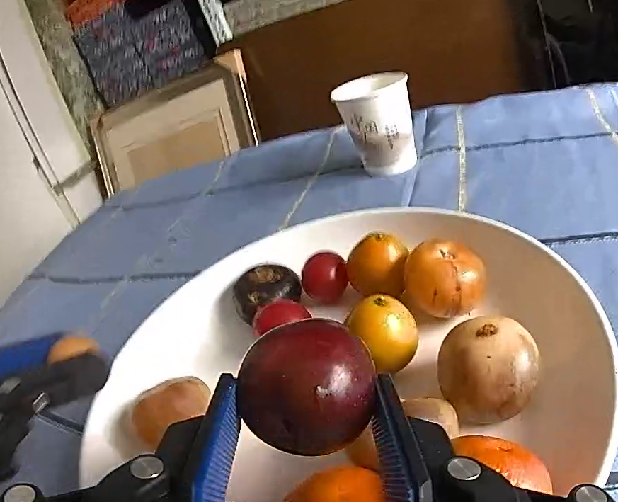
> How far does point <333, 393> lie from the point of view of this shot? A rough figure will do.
11 centimeters, roughly.
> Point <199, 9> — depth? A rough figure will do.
125 centimeters or so.
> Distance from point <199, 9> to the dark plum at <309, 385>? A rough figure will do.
145 centimeters or so.
